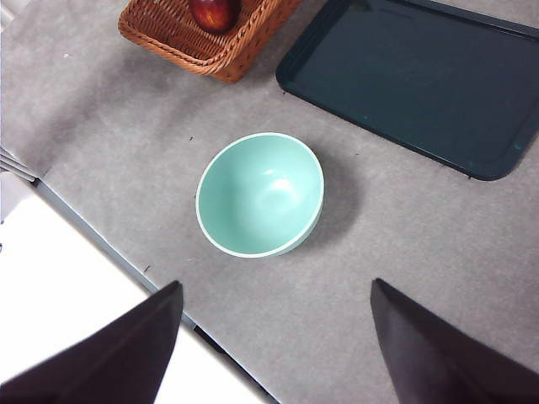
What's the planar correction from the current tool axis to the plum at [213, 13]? The in-plane displacement from the gripper axis to the plum at [213, 13] amounts to 7.6 cm to the left and 11.7 cm up.
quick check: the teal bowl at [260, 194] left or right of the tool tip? Left, judging by the image.
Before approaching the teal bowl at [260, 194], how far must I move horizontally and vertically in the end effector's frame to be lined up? Shift 1.6 cm to the left and 6.1 cm down.
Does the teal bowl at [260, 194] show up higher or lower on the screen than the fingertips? The teal bowl at [260, 194] is higher in the image.
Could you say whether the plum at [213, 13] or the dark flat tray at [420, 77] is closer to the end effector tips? Should be the dark flat tray.
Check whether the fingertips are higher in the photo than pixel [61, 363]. Yes.
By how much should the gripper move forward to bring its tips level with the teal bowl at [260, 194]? Roughly 26.0 cm ahead of the tips.
